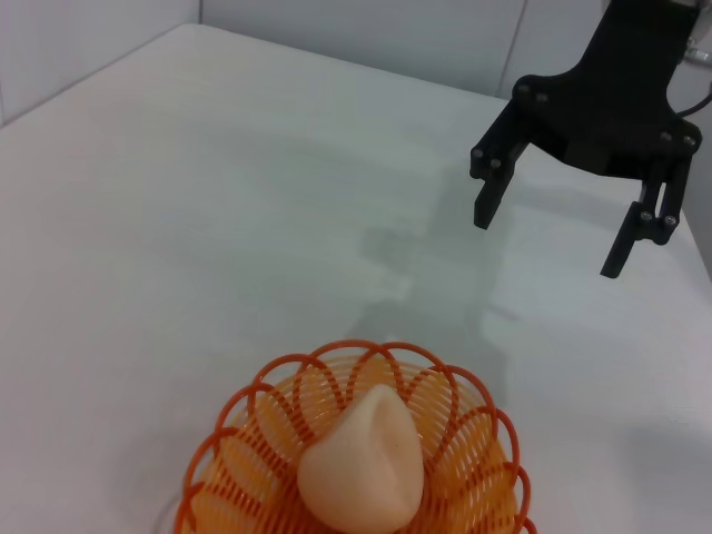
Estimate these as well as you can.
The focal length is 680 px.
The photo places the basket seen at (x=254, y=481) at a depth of 29.2 centimeters.
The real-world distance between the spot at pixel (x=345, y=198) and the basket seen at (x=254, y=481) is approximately 30.2 centimeters.
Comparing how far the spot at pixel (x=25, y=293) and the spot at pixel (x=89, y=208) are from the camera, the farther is the spot at pixel (x=89, y=208).
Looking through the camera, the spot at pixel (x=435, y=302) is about 46.0 centimeters away.
